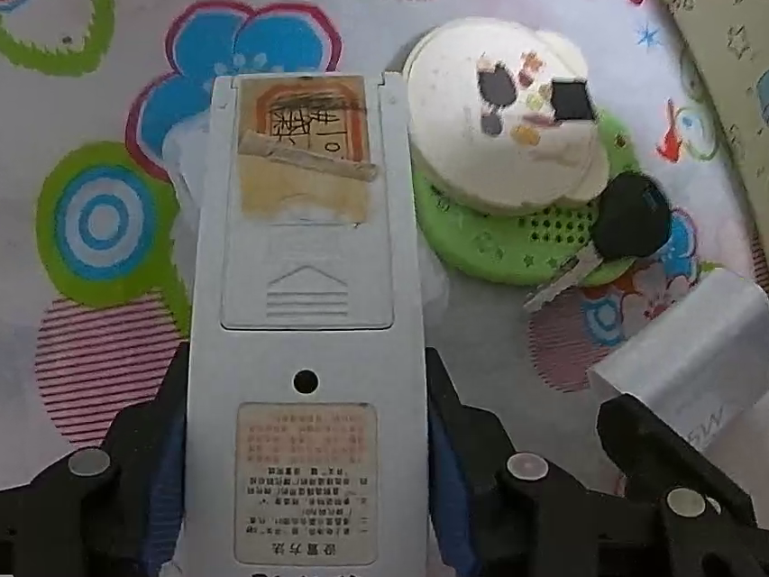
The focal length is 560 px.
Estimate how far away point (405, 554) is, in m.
0.08
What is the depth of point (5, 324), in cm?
17.3
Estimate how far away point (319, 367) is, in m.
0.10
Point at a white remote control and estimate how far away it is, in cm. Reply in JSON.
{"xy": [304, 539], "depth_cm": 8.6}
